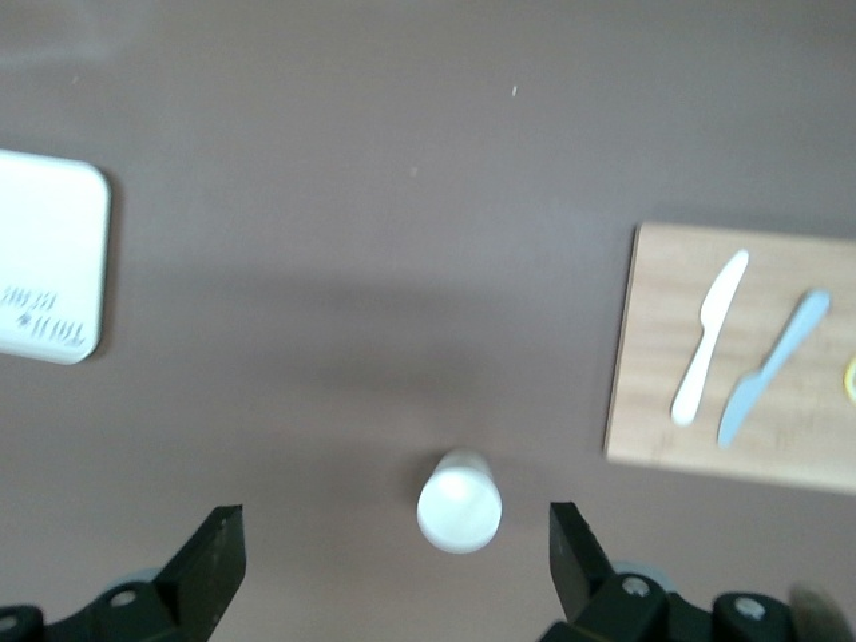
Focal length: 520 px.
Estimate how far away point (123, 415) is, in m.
0.589
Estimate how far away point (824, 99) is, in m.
0.483
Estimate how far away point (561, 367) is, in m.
0.534
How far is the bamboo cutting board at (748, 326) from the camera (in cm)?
51.4
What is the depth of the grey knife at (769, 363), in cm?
49.1
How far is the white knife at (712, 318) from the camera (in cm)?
50.6
